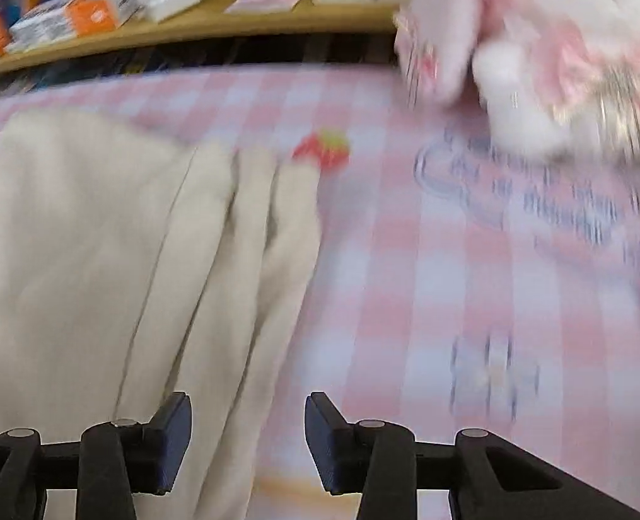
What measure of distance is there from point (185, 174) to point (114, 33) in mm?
253

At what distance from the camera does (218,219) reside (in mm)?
256

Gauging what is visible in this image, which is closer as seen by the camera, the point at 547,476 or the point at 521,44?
the point at 547,476

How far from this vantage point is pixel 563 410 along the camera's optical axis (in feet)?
0.626

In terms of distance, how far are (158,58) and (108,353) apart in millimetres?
343

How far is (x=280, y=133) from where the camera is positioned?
32.7 cm

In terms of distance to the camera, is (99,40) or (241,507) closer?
(241,507)

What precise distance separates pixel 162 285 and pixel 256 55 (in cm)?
27.7

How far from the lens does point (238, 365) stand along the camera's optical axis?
21.6 cm

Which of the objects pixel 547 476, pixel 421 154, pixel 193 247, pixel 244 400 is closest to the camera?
pixel 547 476

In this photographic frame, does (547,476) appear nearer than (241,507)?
Yes

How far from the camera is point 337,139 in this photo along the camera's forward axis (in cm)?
31.5

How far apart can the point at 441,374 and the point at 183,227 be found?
159 millimetres

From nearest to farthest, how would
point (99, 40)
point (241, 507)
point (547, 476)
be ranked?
point (547, 476)
point (241, 507)
point (99, 40)

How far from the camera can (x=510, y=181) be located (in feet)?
0.903

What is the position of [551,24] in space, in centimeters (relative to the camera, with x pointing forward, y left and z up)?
(22.1, -13.8, 13.5)

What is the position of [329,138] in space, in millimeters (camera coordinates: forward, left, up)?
(316, -8, 83)

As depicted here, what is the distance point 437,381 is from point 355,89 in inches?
9.37

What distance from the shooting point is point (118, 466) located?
68mm

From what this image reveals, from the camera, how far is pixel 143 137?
0.300 meters

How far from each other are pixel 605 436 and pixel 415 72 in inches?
10.07

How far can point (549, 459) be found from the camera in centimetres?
17.9

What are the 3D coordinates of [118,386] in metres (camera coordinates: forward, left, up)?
(0.206, 0.097, -0.061)
